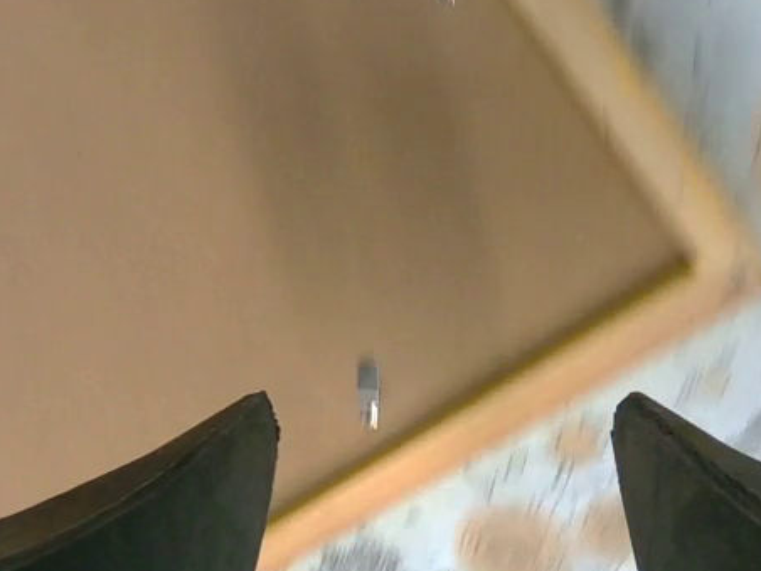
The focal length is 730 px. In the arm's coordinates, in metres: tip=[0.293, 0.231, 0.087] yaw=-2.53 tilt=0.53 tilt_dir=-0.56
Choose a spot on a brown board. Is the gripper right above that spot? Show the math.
Brown board: pixel (145, 169)
Where the gripper would land: (510, 274)
Error right in the image ≈ -0.122 m
Error up in the image ≈ 0.030 m
Image right, in the arm's axes = (cos(yaw), sin(yaw)) = (cos(-2.53), sin(-2.53)) = (-0.819, -0.574)
Image up, in the arm's axes = (-sin(yaw), cos(yaw)) = (0.574, -0.819)
Move = error right × image right + error up × image up = -0.122 × (-0.819, -0.574) + 0.030 × (0.574, -0.819) = (0.117, 0.045) m
Goal = tip + move = (0.293, 0.231) + (0.117, 0.045) = (0.410, 0.276) m
Length of the move = √(0.117² + 0.045²) = 0.125 m
Lined up (within 0.02 m)? 0.125 ≥ 0.02, so no
